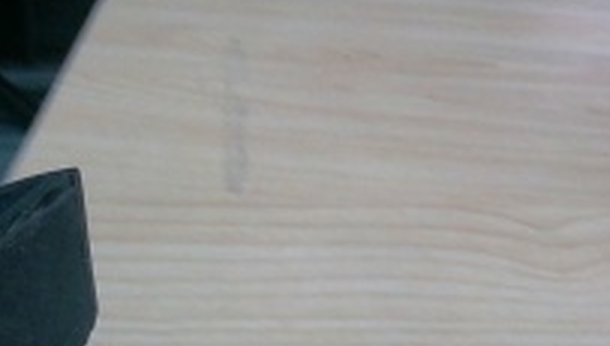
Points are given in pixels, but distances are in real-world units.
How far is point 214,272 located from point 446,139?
0.140m

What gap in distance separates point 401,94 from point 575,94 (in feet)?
0.355

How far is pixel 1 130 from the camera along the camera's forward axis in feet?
4.516

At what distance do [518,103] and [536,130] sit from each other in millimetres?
30

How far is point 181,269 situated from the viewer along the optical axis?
0.216 meters

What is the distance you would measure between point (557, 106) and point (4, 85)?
1.184 m

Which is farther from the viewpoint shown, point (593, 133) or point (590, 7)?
point (590, 7)

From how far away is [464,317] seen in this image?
0.208 meters

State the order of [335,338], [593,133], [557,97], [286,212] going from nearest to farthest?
1. [335,338]
2. [286,212]
3. [593,133]
4. [557,97]

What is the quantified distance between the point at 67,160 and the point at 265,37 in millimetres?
164

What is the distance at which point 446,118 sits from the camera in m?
0.323

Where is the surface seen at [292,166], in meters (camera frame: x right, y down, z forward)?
(-0.005, -0.003, 0.273)

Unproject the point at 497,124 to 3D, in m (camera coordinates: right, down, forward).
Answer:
(0.097, -0.024, 0.325)

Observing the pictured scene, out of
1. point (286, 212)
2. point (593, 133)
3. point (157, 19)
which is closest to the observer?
point (286, 212)

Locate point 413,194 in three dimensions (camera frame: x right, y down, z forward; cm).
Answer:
(4.4, 0.9, 26.4)

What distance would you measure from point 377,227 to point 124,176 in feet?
0.325

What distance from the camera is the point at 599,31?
0.472m

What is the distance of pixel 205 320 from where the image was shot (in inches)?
7.79

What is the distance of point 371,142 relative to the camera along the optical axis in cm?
29.7

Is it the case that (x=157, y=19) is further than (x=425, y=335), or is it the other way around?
(x=157, y=19)

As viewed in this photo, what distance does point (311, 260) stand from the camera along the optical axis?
0.740 ft

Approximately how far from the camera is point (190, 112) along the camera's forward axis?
304mm

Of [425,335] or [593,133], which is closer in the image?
[425,335]
